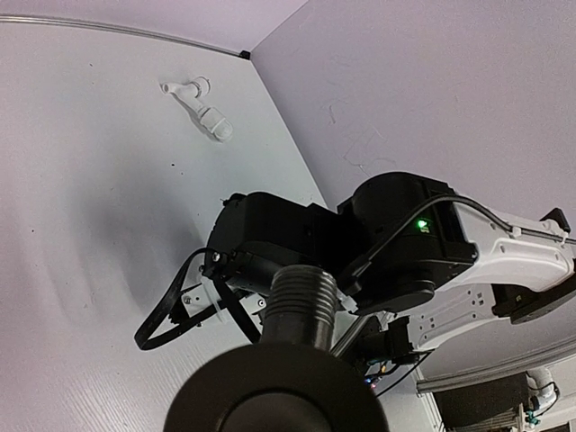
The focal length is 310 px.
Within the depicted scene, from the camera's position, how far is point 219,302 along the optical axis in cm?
27.1

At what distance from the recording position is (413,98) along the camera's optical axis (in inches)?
23.46

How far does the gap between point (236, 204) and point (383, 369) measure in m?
0.52

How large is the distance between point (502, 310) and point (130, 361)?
1.441ft

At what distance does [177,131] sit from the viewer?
478mm

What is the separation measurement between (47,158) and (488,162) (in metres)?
0.75

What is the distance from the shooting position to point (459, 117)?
547mm

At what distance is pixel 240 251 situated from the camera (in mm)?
178

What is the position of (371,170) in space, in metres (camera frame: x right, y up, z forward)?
(0.209, 0.092, 0.680)

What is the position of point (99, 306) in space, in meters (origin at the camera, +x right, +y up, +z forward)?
(-0.198, -0.105, 0.285)

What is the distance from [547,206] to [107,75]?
33.65 inches

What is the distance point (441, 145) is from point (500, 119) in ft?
0.48

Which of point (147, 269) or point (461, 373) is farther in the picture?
point (461, 373)

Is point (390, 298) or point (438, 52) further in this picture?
point (438, 52)

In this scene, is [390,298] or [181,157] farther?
[181,157]

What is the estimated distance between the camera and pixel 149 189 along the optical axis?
1.304 ft

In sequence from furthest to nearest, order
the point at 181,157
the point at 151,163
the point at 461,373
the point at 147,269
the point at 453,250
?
the point at 461,373 → the point at 181,157 → the point at 151,163 → the point at 147,269 → the point at 453,250

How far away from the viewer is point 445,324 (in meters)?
0.39

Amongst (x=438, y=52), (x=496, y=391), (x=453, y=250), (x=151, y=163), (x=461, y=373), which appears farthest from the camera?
(x=496, y=391)

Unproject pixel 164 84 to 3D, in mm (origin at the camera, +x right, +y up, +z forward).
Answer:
(-210, 229, 497)

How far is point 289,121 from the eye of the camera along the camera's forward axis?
774 mm

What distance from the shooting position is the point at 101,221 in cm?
32.7

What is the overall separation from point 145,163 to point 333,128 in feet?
1.51
